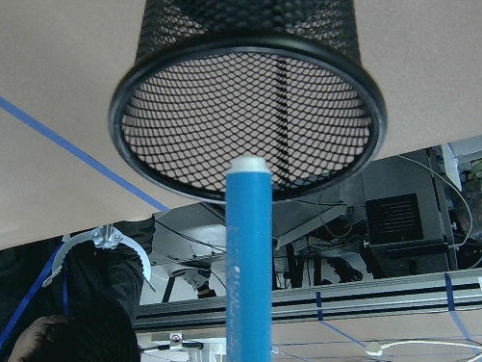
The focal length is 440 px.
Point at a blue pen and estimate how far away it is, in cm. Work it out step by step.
Position in the image: (248, 298)
Edge pixels: (226, 295), (271, 295)
Span in pixels = 271 - 226 = 45 px
True span: about 1.4 cm
Distance = focal length * true span / span in pixels = 440 * 1.4 / 45 = 13.7 cm
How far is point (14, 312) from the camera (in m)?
0.89
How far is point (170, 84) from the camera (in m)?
0.18
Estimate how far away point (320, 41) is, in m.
0.12
